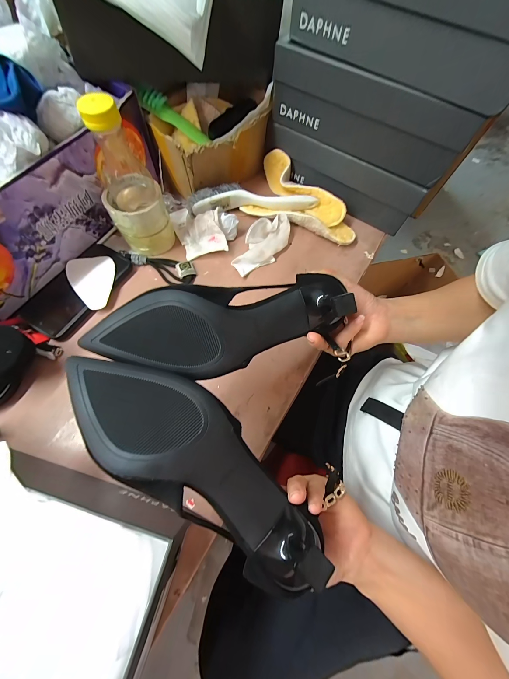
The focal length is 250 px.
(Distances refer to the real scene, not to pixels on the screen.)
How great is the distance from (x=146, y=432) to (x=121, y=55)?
1.659 ft

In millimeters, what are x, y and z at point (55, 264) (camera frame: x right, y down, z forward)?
(-315, -119, 390)

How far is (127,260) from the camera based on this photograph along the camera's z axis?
1.349 ft

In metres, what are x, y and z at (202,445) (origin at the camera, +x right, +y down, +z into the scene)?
(-0.035, 0.072, 0.166)

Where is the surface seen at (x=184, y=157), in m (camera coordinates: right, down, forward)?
(-0.112, -0.292, 0.395)

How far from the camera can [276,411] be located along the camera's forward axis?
1.125ft

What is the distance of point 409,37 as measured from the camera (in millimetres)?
275

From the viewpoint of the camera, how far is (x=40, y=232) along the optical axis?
34.1 cm

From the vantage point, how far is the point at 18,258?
337mm

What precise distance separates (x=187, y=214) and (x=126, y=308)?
339mm

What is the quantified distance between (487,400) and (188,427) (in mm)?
227

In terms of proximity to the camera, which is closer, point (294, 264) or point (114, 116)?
point (114, 116)

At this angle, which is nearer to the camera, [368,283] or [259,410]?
[259,410]

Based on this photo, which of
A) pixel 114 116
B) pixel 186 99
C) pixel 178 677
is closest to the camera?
pixel 114 116

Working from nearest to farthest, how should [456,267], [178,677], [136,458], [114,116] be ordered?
[136,458] → [114,116] → [178,677] → [456,267]

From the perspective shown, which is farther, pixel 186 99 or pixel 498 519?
pixel 186 99

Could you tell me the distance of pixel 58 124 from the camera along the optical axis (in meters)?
0.312

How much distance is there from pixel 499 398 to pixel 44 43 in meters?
0.602

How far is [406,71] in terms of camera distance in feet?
0.976

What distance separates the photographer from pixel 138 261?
16.49 inches

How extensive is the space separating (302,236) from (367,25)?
0.253 metres

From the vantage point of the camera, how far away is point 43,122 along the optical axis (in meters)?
0.310

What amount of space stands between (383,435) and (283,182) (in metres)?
0.463
